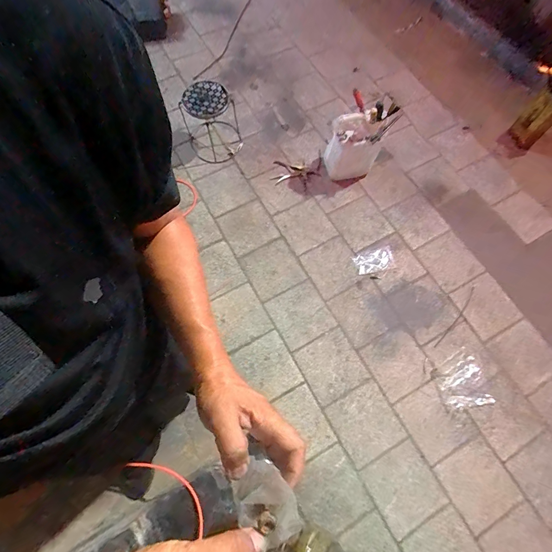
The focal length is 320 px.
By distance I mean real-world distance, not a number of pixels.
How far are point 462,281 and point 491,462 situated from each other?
708mm

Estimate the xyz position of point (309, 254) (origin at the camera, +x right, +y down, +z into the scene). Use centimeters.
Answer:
(15.3, -10.0, 147.1)

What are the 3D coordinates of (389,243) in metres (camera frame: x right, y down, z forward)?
(0.547, -0.157, 1.529)

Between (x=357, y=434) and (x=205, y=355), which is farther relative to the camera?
(x=357, y=434)

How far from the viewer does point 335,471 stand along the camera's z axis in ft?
3.92

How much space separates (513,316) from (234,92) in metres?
1.78

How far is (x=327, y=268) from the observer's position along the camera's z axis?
1.44 metres

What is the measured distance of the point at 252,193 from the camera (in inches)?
62.99

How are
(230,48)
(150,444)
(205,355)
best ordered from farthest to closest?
1. (230,48)
2. (150,444)
3. (205,355)

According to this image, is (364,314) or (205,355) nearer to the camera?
(205,355)

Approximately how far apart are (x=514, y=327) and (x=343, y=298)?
0.70 m

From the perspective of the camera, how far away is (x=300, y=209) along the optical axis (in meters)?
1.58

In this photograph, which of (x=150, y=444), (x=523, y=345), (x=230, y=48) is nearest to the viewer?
(x=150, y=444)

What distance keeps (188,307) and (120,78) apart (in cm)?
25.4

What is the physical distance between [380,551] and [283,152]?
174.2cm

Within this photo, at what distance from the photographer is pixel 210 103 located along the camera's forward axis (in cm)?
146.3

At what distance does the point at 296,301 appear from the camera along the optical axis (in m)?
1.42

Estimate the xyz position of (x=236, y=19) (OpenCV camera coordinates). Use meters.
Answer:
(-0.244, -1.597, 1.983)

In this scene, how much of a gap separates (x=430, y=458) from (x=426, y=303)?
62.1 centimetres

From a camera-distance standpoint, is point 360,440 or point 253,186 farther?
point 253,186

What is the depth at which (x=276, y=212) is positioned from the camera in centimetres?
154.7

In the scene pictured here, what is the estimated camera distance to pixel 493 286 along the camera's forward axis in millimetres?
1400

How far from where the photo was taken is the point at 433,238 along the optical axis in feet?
4.84
